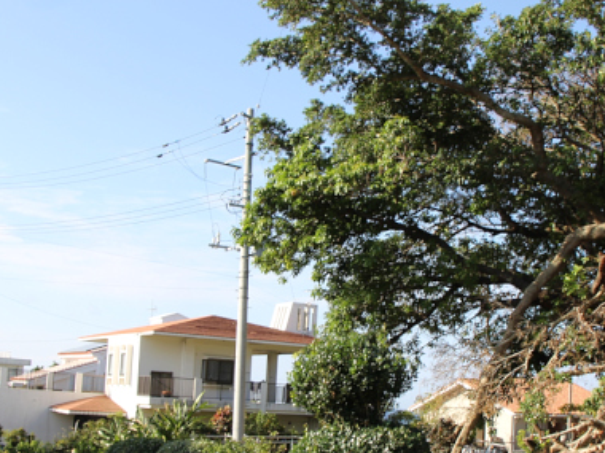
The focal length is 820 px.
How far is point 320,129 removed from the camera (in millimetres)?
17979

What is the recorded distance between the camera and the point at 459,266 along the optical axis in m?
16.0

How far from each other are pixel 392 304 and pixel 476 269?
189 centimetres

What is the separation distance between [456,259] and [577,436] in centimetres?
410

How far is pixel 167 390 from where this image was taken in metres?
33.7

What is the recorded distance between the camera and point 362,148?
627 inches

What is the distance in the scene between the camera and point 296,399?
35.5 feet

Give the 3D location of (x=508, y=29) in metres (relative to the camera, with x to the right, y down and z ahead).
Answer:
(4.17, -3.97, 16.66)

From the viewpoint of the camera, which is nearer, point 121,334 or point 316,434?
point 316,434

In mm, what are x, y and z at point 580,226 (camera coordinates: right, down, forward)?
(5683, -3, 16531)

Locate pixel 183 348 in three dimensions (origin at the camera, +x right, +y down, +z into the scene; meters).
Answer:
(-5.10, 5.30, 35.41)

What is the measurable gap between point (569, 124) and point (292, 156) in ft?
19.3

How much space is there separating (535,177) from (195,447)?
8.50 metres

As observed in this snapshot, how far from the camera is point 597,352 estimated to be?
1489cm

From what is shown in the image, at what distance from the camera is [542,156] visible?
16.1 m

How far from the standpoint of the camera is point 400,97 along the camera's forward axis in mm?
17054

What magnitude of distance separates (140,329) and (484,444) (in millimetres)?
22452

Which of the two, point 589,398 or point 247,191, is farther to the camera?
point 247,191

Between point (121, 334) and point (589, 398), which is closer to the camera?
point (589, 398)

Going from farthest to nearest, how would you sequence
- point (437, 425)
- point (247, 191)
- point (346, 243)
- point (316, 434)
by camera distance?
1. point (247, 191)
2. point (346, 243)
3. point (437, 425)
4. point (316, 434)

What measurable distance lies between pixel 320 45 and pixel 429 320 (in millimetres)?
6211

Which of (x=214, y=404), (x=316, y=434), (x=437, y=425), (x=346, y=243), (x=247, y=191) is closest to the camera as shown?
(x=316, y=434)

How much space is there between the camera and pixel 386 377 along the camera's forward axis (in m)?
10.3
